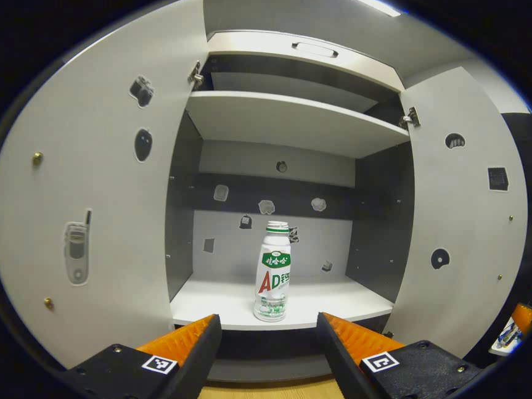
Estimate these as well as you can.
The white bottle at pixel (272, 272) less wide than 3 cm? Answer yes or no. no
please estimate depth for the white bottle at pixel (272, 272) roughly 0.299 m
